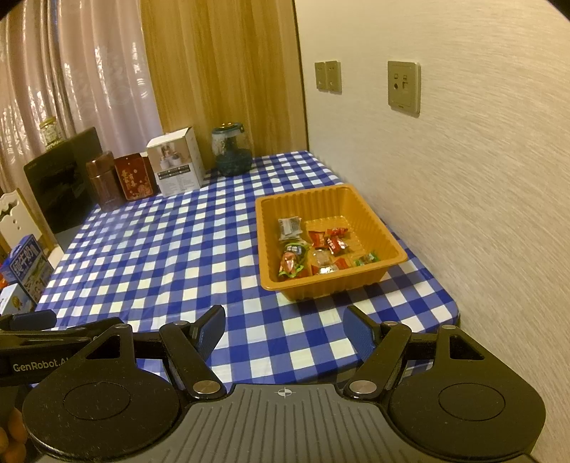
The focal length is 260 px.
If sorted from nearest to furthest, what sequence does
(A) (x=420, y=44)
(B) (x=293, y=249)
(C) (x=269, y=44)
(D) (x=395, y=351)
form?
(D) (x=395, y=351) < (A) (x=420, y=44) < (B) (x=293, y=249) < (C) (x=269, y=44)

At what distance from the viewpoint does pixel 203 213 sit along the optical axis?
2.234 ft

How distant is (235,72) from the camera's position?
73.8cm

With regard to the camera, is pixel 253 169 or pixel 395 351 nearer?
pixel 395 351

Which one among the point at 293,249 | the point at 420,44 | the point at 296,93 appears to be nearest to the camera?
the point at 420,44

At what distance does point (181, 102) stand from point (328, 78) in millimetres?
485

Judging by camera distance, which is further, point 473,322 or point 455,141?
point 473,322

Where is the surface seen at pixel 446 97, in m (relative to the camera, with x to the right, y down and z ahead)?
(0.224, -0.205, 0.276)

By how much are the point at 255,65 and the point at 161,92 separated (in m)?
0.327

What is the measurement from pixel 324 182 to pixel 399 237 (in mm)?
297

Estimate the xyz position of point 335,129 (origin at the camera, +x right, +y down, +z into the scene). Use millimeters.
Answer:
(143, -325, 685)

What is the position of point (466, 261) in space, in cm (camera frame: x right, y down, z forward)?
(26.8, 2.2, 32.6)

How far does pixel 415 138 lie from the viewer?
0.375m

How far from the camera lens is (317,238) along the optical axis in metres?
0.501

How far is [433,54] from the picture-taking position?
0.845 feet

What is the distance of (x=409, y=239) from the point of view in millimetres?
469

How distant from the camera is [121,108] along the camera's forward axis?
1.330 metres

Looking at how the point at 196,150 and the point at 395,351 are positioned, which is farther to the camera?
the point at 196,150

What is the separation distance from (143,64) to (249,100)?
3.481 ft

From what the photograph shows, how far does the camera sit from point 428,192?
383 mm

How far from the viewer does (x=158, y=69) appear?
662 mm

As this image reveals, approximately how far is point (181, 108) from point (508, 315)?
99.0cm

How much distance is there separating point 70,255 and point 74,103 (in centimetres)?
136.4
